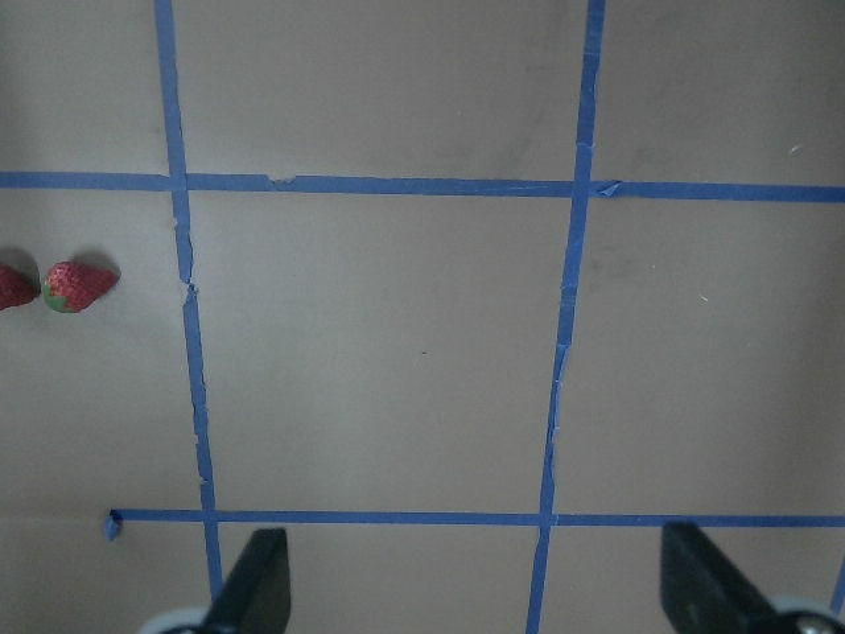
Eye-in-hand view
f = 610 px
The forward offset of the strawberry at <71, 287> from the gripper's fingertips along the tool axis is 205 millimeters.
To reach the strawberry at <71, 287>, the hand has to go left.
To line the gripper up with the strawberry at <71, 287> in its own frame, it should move 222 millimeters left and 55 millimeters up.
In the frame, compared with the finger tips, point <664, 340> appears higher.
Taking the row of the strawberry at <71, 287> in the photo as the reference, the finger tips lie below it.
